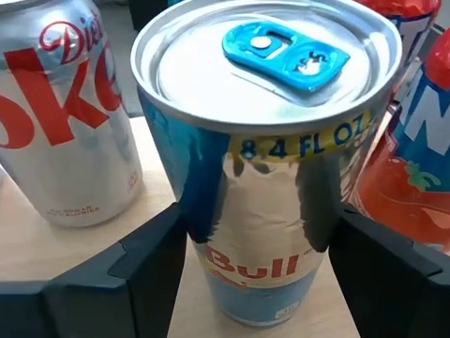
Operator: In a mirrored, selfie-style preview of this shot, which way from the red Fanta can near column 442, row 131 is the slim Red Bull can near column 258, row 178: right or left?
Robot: right
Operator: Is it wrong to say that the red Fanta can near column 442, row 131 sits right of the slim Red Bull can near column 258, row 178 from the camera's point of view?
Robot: no
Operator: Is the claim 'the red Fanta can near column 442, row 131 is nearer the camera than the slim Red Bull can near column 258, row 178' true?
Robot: no
